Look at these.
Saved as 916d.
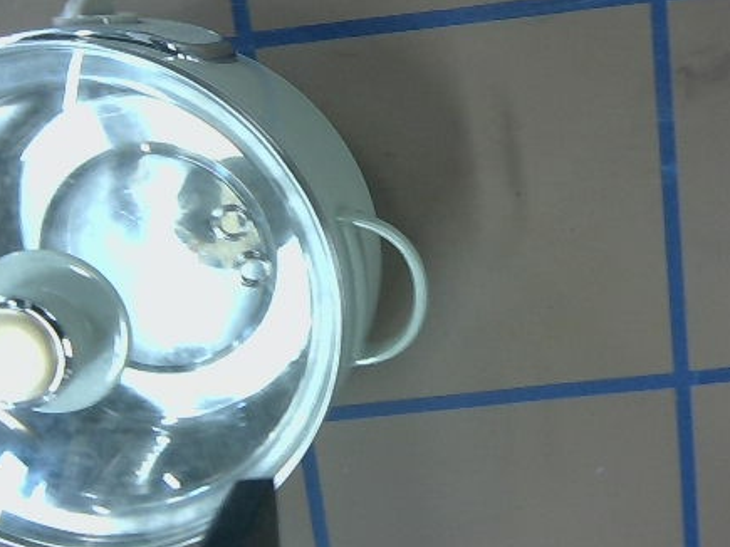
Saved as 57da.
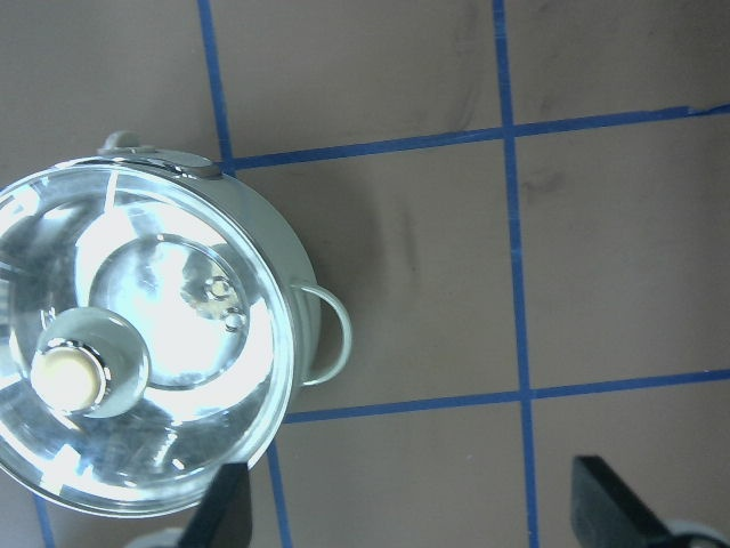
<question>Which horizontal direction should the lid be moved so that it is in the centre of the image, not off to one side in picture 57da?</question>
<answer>Right.</answer>
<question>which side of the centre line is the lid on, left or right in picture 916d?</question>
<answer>Left.</answer>
